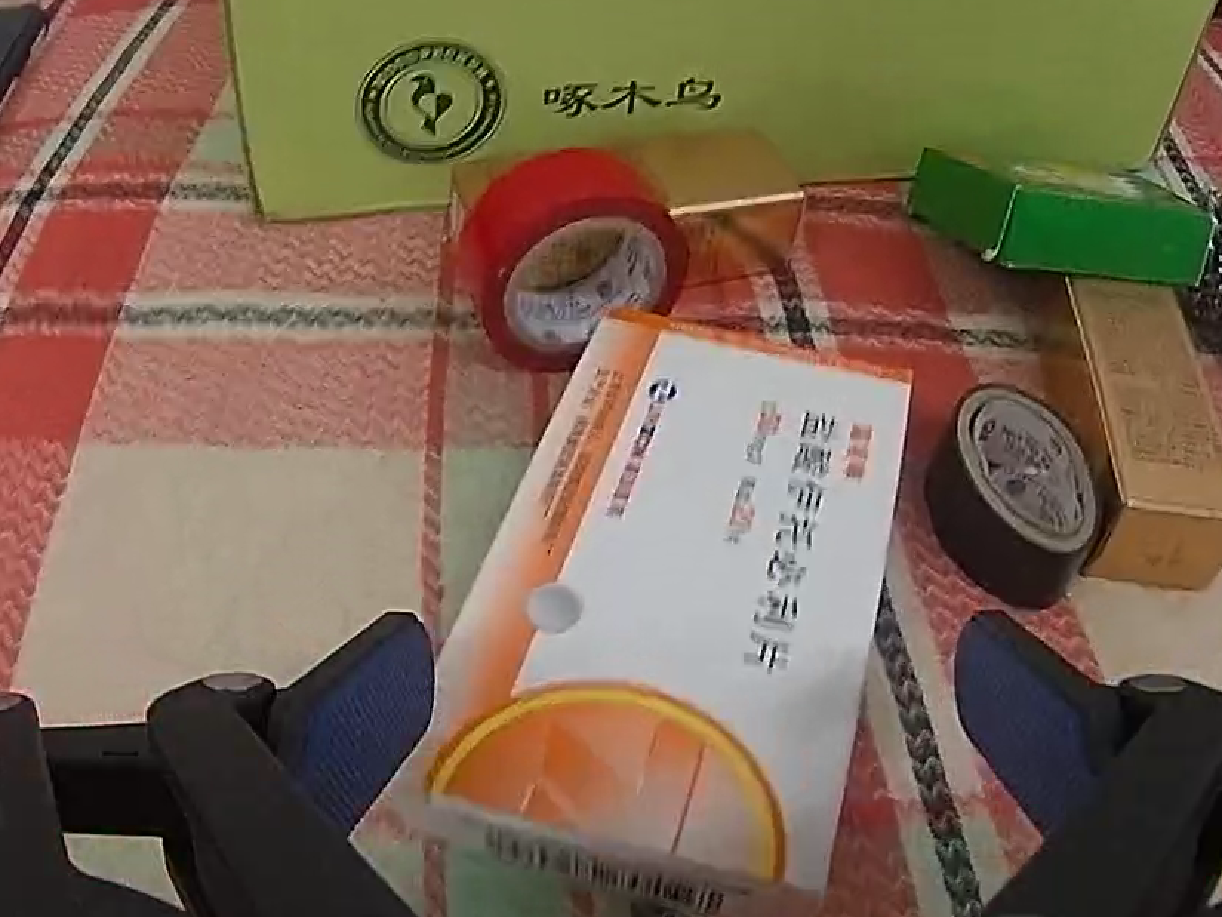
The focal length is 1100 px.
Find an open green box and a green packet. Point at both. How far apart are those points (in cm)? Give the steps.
Open green box: pixel (710, 57), depth ≈ 26.7 cm
Green packet: pixel (1065, 219), depth ≈ 25.1 cm
Difference in the image plane ≈ 9.4 cm
Depth difference = 26.7 − 25.1 = 1.6 cm
Straight-line distance = √(difference in the image plane² + depth difference²) = √(9.4² + 1.6²) = 9.5 cm
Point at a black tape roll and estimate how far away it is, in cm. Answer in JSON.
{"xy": [1013, 494], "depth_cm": 20.5}
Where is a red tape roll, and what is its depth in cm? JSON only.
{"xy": [576, 257], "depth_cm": 22.8}
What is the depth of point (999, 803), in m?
0.17
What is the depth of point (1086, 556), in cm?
21.5
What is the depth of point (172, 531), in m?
0.20
